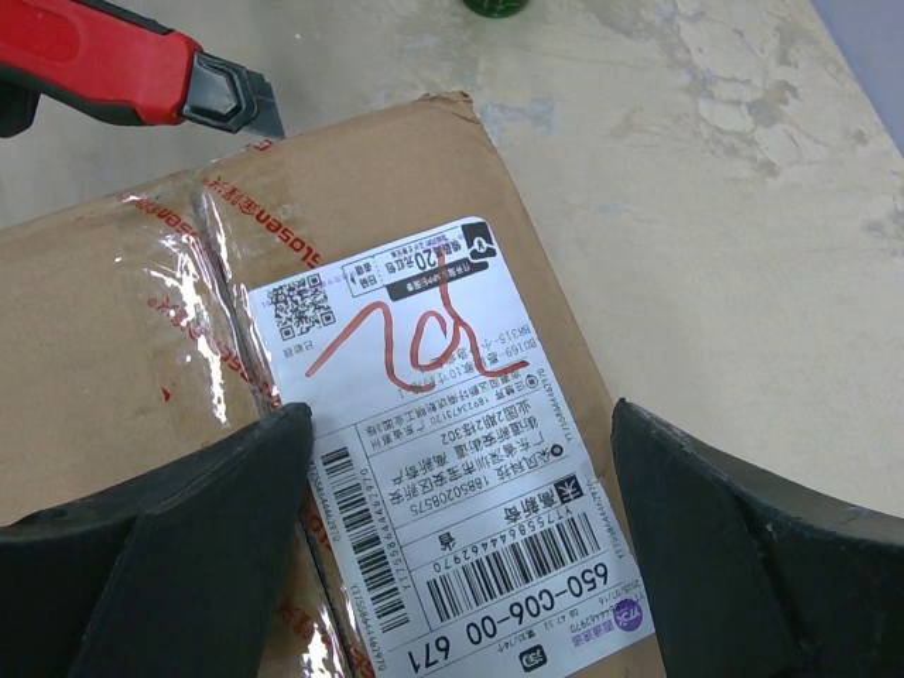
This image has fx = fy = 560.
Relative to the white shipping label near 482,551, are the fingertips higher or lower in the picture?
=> higher
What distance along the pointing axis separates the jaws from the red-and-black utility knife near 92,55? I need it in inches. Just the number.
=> 3.9
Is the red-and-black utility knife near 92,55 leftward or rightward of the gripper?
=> left
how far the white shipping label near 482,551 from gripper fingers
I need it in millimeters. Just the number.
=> 39
